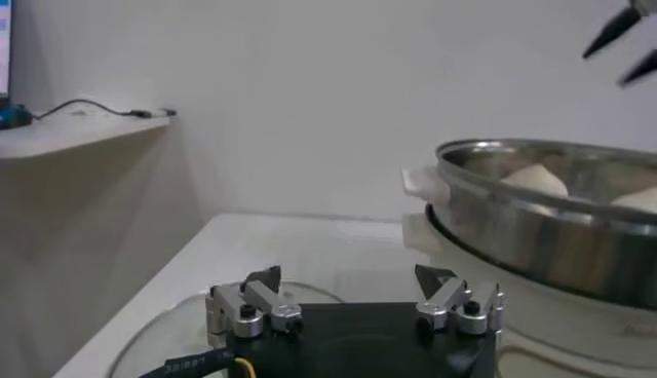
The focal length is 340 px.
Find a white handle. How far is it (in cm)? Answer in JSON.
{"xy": [425, 185], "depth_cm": 34.6}
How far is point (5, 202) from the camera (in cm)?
78.3
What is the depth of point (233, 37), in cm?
64.0
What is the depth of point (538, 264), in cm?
26.1
